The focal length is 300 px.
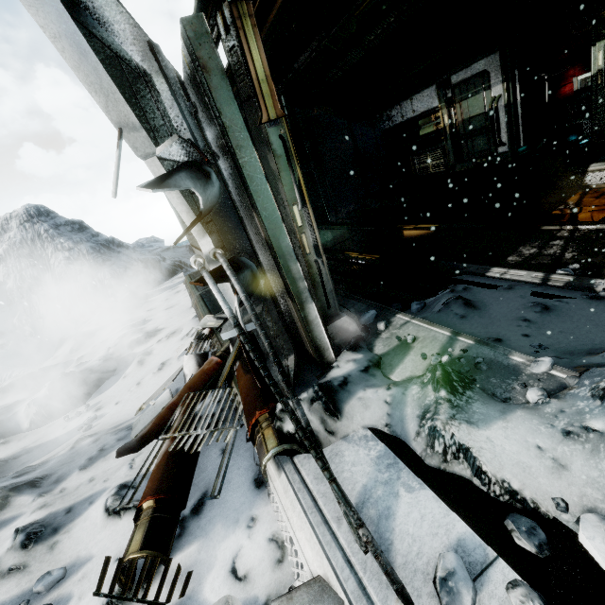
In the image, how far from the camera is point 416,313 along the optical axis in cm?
387

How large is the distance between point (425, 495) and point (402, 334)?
1528 mm

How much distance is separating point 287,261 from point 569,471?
2016 mm

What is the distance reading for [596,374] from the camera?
1.72 m

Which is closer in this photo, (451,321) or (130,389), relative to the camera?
(451,321)

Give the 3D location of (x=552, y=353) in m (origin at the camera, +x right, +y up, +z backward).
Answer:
(2.01, -0.41, -2.44)

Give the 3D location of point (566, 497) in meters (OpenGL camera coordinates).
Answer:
(1.15, -0.85, -1.32)

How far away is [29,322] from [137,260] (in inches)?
170

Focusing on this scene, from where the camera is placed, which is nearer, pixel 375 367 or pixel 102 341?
pixel 375 367

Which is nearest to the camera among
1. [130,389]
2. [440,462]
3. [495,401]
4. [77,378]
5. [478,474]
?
[478,474]

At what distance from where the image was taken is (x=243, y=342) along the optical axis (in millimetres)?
1876

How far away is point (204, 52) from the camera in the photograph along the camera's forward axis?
190 centimetres

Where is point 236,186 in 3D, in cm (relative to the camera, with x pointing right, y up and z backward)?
(-56, 99, -259)

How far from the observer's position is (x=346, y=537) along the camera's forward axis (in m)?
1.50

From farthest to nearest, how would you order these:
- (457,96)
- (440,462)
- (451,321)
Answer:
1. (457,96)
2. (451,321)
3. (440,462)

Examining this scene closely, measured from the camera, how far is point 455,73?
8.53 m

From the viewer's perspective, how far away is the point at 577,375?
1.84 metres

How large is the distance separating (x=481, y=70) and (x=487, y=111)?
3.23ft

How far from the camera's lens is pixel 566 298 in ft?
10.3

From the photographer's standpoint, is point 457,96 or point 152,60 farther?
point 457,96

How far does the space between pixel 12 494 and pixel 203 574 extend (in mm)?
2222

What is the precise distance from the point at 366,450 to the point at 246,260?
166cm

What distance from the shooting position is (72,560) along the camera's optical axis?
7.03 ft
